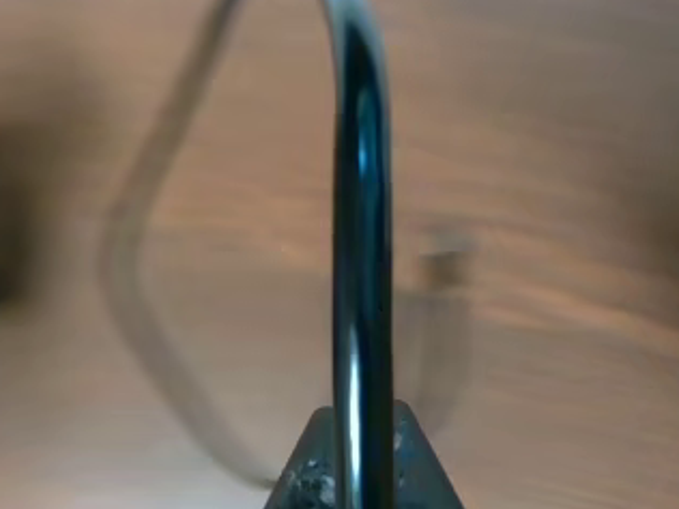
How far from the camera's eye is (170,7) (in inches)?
19.27

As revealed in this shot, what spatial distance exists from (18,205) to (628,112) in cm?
39.4

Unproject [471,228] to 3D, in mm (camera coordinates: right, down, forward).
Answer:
(79, -16, 414)

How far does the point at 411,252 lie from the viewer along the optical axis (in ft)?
1.36

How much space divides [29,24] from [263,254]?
257 millimetres

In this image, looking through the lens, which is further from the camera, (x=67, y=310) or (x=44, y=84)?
(x=44, y=84)

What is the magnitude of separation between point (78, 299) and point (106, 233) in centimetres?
4.5

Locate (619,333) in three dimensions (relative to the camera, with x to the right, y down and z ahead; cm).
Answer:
(15.5, 4.4, 38.6)

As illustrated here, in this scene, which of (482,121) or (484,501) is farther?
(482,121)

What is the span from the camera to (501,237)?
16.16 inches

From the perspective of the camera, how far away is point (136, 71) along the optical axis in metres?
0.48

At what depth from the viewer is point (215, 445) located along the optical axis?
39.7cm

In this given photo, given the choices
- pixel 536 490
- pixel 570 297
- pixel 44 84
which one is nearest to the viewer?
pixel 536 490

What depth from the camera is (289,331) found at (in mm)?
411

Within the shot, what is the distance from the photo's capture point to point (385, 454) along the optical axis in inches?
2.80

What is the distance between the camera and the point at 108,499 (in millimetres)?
396

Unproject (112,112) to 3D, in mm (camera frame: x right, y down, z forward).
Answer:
(-153, -97, 470)

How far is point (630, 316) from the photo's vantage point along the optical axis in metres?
0.39

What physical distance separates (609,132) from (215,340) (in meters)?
0.27

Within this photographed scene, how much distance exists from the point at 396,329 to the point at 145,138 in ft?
0.69

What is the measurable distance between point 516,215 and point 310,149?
13.5cm

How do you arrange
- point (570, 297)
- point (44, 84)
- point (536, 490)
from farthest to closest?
1. point (44, 84)
2. point (570, 297)
3. point (536, 490)

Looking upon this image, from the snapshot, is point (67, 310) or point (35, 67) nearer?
point (67, 310)
